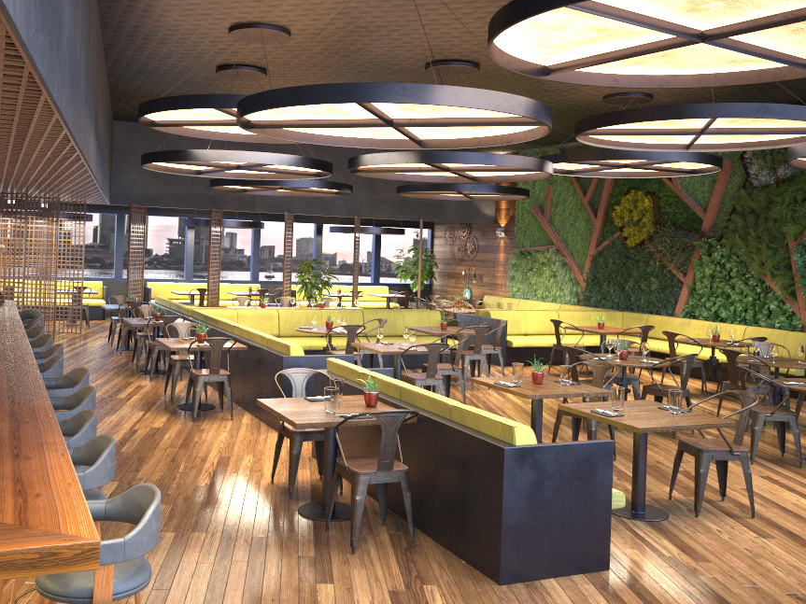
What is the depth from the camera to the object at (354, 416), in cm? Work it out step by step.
Opposite edges: (341, 417), (371, 415)
Actual size across the view ≈ 20.9 cm
Size in the image = √((371 − 341)² + (417 − 415)²) = 30 px
Focal length ≈ 830 px
Depth = focal length × actual size ÷ size in the image = 830 × 20.9 ÷ 30 = 578.2 cm
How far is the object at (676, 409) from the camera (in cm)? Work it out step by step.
Opposite edges: (658, 408), (691, 411)
Actual size across the view ≈ 26.2 cm
Size in the image = √((691 − 658)² + (411 − 408)²) = 33 px
Depth = focal length × actual size ÷ size in the image = 830 × 26.2 ÷ 33 = 659.0 cm
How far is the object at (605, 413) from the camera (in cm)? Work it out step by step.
Opposite edges: (590, 410), (623, 415)
Actual size across the view ≈ 25.0 cm
Size in the image = √((623 − 590)² + (415 − 410)²) = 33 px
Depth = focal length × actual size ÷ size in the image = 830 × 25.0 ÷ 33 = 628.8 cm
